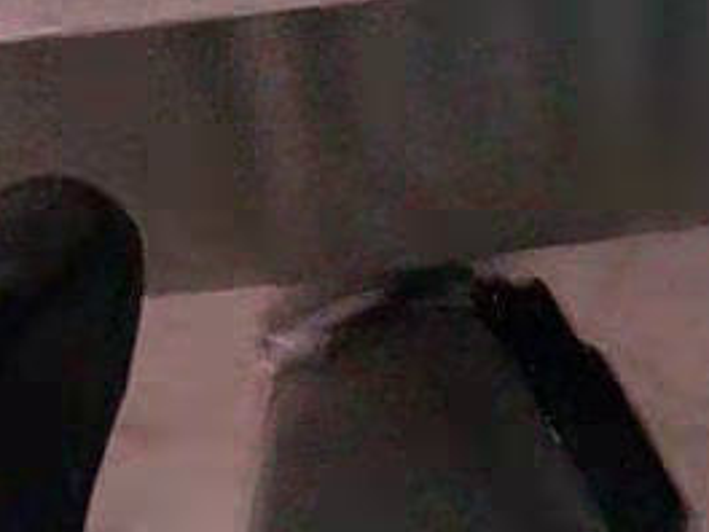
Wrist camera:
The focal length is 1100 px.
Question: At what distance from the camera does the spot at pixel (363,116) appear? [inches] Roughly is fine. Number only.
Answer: 8

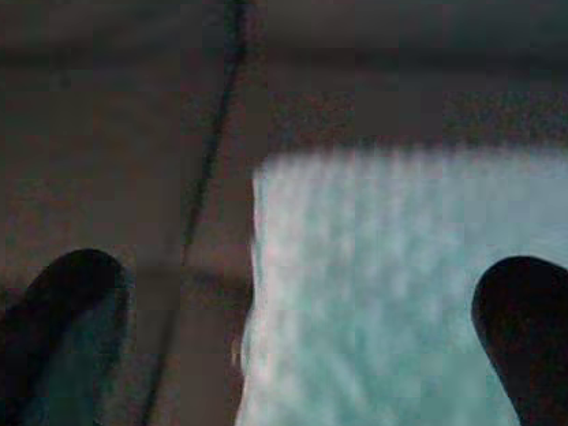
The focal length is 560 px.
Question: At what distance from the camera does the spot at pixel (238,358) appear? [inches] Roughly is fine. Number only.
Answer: 14

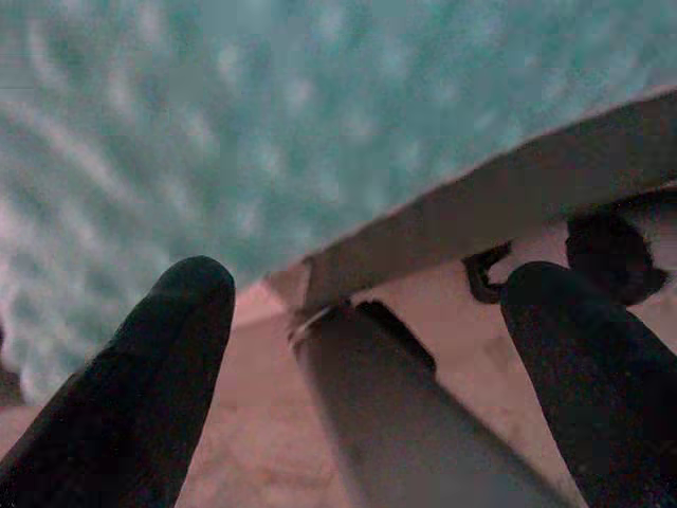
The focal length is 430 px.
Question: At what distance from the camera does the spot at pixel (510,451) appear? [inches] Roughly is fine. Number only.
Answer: 6

